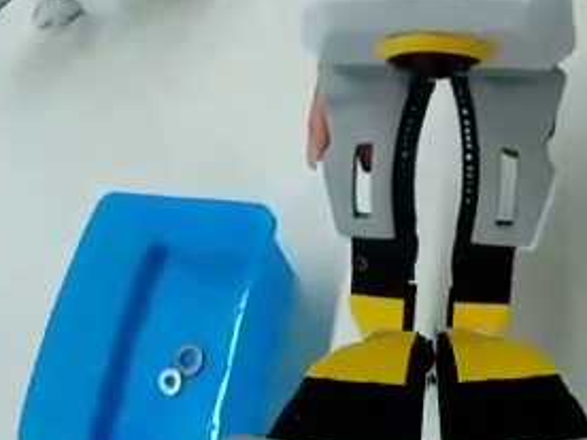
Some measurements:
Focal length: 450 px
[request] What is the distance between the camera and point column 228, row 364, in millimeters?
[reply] 190 mm
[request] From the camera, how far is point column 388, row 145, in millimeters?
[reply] 152 mm
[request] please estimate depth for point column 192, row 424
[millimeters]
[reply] 226 mm
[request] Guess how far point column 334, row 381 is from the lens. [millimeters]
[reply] 89 mm
